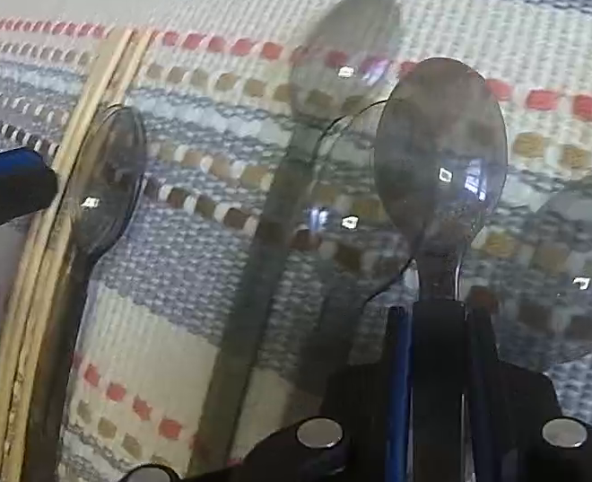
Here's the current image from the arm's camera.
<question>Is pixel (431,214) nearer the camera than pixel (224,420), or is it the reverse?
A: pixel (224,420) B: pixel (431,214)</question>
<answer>B</answer>
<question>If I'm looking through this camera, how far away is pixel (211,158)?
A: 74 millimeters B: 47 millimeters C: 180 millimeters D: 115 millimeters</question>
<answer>C</answer>
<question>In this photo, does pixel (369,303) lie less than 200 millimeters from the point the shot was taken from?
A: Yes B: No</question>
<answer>A</answer>
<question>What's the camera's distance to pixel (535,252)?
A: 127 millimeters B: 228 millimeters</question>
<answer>A</answer>
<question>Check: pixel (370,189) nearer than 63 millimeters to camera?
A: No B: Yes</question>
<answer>A</answer>
